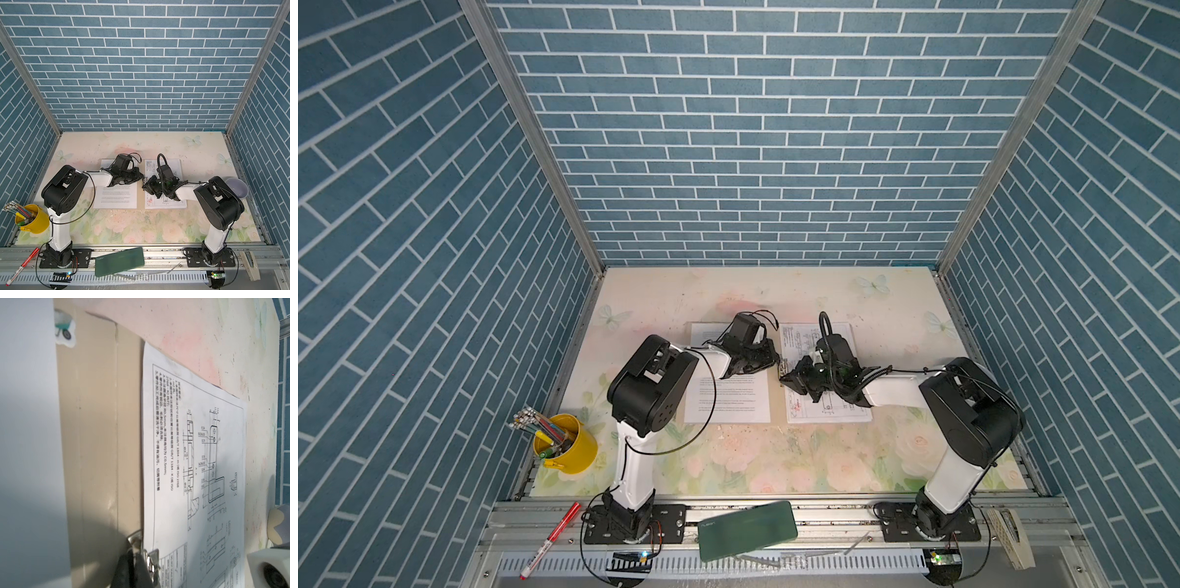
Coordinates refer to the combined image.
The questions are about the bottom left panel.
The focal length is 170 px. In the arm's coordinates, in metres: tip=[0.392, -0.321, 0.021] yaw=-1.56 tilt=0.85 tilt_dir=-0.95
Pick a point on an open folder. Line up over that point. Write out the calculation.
Open folder: pixel (98, 429)
Going straight down, the gripper lands at: (123, 557)
Offset right in the image ≈ -0.016 m
Offset up in the image ≈ 0.066 m
Image right, in the arm's axes = (cos(yaw), sin(yaw)) = (cos(-1.56), sin(-1.56)) = (0.011, -1.000)
Image up, in the arm's axes = (-sin(yaw), cos(yaw)) = (1.000, 0.011)
Move = offset right × image right + offset up × image up = -0.016 × (0.011, -1.000) + 0.066 × (1.000, 0.011) = (0.066, 0.017) m
Goal = tip + move = (0.392, -0.321) + (0.066, 0.017) = (0.458, -0.304) m
Distance to move = √(0.066² + 0.017²) = 0.068 m
Already lined up (within 0.02 m)? 0.068 ≥ 0.02, so no
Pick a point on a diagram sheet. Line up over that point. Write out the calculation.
Diagram sheet: pixel (196, 456)
Going straight down, the gripper lands at: (123, 557)
Offset right in the image ≈ 0.085 m
Offset up in the image ≈ 0.054 m
Image right, in the arm's axes = (cos(yaw), sin(yaw)) = (cos(-1.56), sin(-1.56)) = (0.011, -1.000)
Image up, in the arm's axes = (-sin(yaw), cos(yaw)) = (1.000, 0.011)
Move = offset right × image right + offset up × image up = 0.085 × (0.011, -1.000) + 0.054 × (1.000, 0.011) = (0.055, -0.084) m
Goal = tip + move = (0.392, -0.321) + (0.055, -0.084) = (0.447, -0.405) m
Distance to move = √(0.055² + (-0.084)²) = 0.100 m
Already lined up (within 0.02 m)? 0.100 ≥ 0.02, so no
